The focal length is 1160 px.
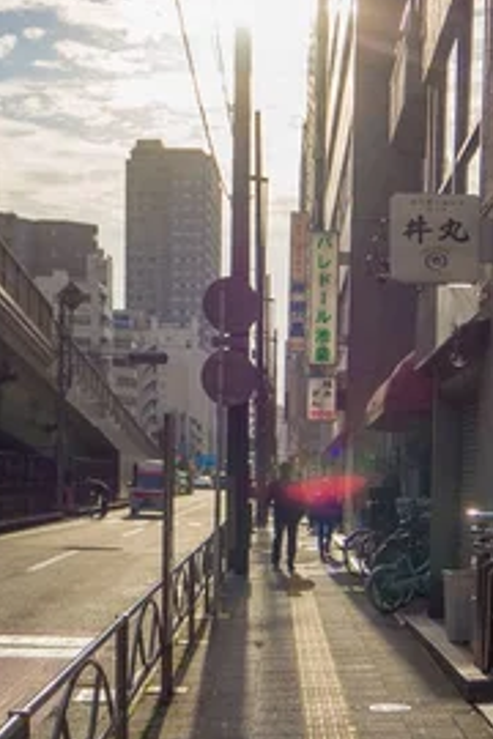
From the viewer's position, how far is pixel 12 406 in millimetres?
38767

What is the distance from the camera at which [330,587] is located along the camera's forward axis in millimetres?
18137

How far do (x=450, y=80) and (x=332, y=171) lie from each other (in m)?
30.4

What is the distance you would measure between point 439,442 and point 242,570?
5910 mm

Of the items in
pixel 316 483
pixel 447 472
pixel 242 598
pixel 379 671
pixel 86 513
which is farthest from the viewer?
pixel 86 513

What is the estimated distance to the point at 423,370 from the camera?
14997mm

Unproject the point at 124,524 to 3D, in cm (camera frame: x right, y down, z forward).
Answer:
(-376, 479, 3691)

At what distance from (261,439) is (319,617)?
2547 centimetres

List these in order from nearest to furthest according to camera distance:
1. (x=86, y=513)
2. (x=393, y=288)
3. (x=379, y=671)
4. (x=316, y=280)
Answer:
1. (x=379, y=671)
2. (x=393, y=288)
3. (x=316, y=280)
4. (x=86, y=513)

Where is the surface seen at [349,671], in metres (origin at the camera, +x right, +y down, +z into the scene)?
(0.92, 2.66, 10.40)

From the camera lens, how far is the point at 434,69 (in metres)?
17.4

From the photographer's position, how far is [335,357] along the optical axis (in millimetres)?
35312

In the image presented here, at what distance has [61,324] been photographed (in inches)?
1325

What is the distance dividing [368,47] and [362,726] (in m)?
26.0

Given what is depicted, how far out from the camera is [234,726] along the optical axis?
8.13m

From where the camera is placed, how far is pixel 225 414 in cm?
1781

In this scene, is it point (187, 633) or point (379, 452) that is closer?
point (187, 633)

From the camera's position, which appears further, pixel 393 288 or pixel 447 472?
pixel 393 288

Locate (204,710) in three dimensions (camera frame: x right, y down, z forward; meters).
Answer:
(-0.30, 2.48, 8.68)

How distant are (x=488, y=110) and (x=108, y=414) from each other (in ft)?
117

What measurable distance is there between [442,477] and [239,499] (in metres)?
4.85

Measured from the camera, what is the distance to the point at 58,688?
5115 millimetres

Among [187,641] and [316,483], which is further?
[316,483]
